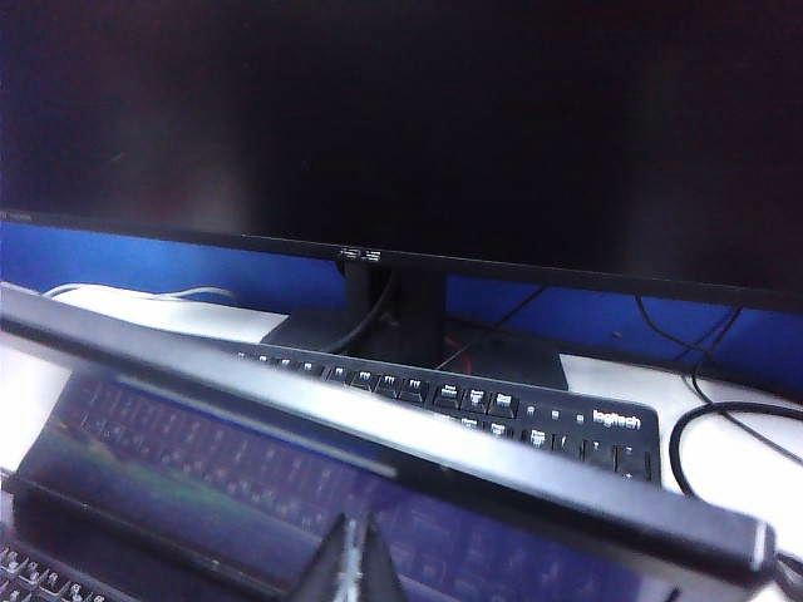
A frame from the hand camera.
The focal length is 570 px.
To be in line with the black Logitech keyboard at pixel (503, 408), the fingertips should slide 0.069 m right.
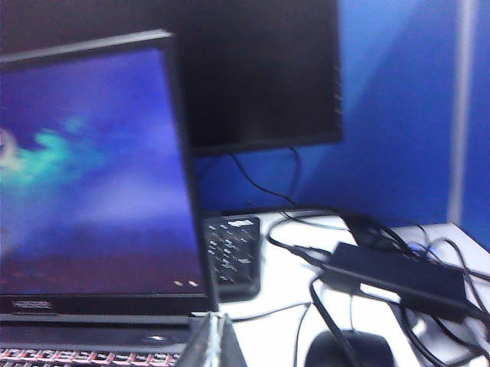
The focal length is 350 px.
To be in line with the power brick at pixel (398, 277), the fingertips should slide 0.150 m right.
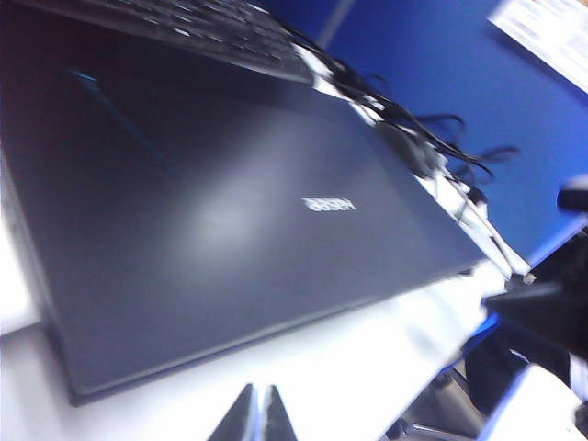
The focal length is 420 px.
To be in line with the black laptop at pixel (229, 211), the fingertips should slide 0.033 m left.
